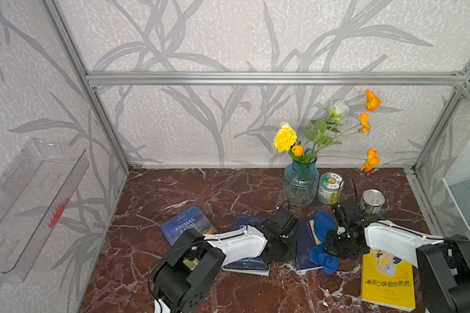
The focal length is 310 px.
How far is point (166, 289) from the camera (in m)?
0.541
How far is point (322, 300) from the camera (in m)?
0.893
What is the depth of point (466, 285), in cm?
50.3
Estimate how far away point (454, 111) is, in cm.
103.7
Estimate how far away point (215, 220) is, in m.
1.082
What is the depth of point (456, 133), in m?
1.047
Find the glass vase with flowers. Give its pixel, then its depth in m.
(301, 179), 1.042 m
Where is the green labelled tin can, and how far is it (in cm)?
(331, 183), 106.8 cm
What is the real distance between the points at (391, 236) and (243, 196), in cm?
62.5
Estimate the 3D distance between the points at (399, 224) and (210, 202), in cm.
67.6
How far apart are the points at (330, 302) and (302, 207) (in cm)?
35.7
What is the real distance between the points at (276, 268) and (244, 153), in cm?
49.4
